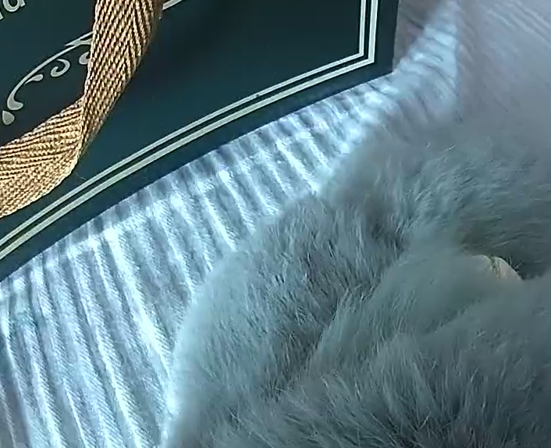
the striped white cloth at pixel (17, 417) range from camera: 13.3 cm
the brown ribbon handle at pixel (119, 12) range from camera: 10.1 cm
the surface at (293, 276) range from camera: 8.7 cm
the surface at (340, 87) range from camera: 19.0 cm
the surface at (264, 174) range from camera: 17.1 cm
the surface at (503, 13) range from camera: 22.5 cm
